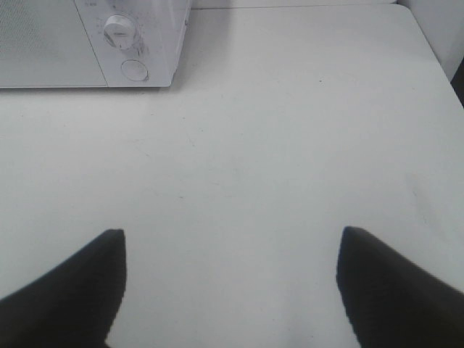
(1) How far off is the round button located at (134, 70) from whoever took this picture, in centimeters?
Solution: 50.2 centimeters
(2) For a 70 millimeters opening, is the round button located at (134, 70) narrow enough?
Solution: Yes
